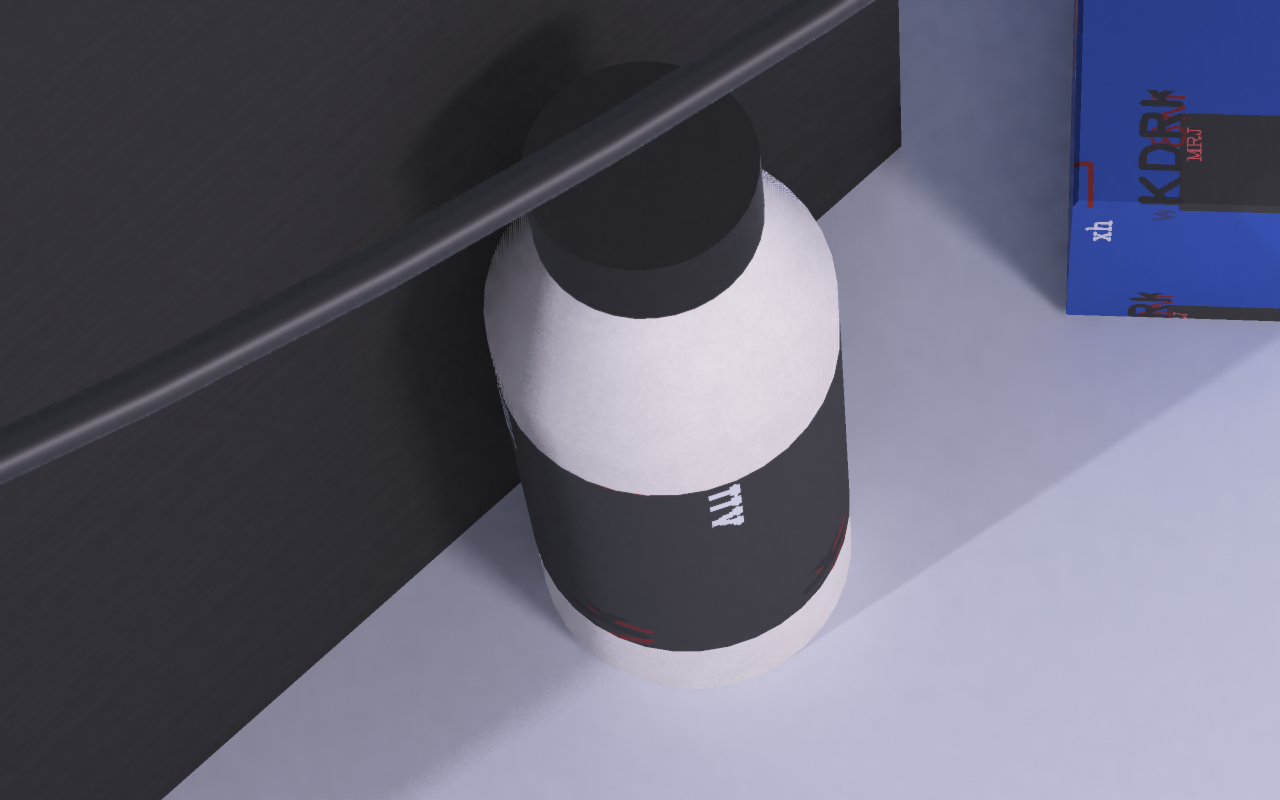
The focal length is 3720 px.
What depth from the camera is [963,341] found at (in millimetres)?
581

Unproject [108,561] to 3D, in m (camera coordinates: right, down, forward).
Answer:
(-0.070, 0.021, 0.493)

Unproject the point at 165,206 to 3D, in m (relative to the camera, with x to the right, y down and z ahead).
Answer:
(-0.056, -0.023, 0.443)

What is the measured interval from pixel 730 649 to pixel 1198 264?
9.3 cm

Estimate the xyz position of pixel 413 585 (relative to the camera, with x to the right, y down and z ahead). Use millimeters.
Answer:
(-35, 28, 570)

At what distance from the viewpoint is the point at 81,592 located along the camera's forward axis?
1.619ft

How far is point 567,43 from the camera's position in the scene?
0.490 m

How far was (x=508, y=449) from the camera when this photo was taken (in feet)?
1.851

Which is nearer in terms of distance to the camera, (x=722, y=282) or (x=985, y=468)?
(x=722, y=282)

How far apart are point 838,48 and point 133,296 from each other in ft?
0.468

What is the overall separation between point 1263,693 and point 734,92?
4.68 inches

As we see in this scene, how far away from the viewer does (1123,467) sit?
570 mm

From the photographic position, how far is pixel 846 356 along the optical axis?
0.582m

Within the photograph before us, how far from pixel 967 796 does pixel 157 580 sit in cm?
12.6

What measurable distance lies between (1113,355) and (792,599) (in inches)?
2.85

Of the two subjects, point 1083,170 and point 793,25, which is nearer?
point 793,25

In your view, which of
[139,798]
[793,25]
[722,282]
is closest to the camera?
[793,25]

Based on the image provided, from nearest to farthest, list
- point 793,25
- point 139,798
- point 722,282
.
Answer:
point 793,25, point 722,282, point 139,798

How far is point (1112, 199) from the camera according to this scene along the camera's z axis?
0.549 m

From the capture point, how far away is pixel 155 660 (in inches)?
20.62

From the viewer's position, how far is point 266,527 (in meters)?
0.521

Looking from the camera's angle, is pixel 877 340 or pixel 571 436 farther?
pixel 877 340

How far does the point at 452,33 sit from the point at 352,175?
2.2 centimetres
